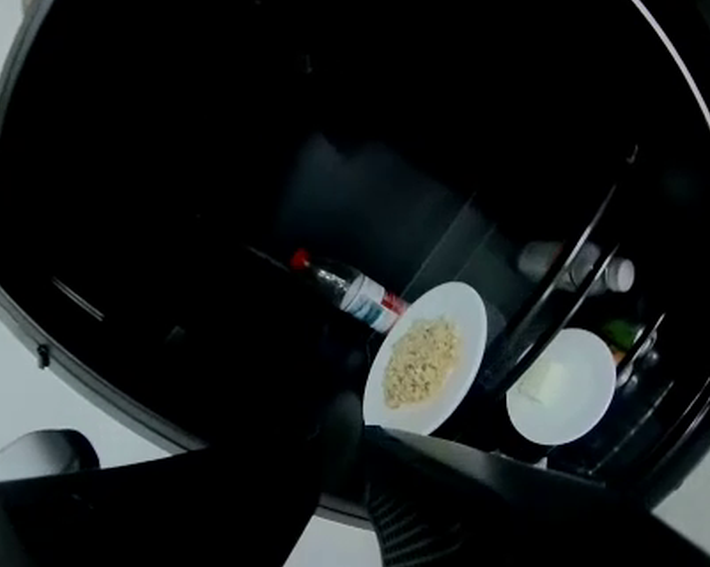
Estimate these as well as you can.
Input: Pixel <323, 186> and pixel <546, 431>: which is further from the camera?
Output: pixel <323, 186>
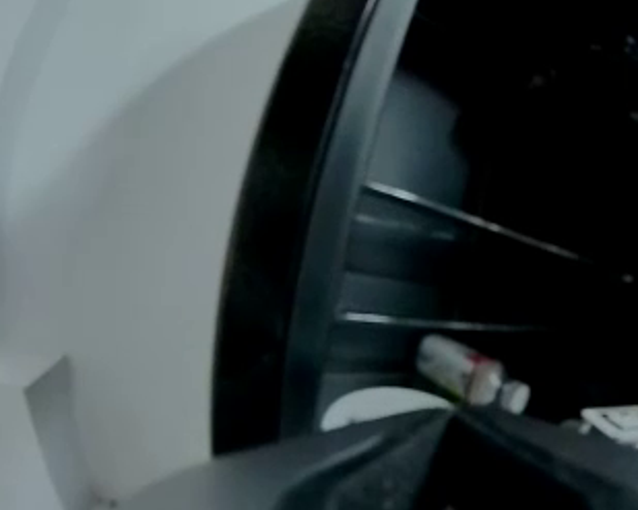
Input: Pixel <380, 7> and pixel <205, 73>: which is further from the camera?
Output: pixel <205, 73>
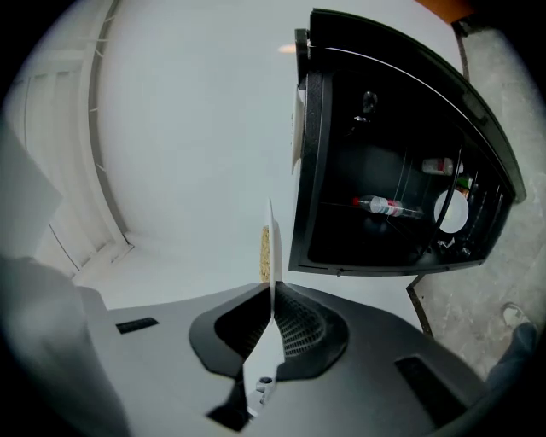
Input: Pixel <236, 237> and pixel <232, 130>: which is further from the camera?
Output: pixel <236, 237>
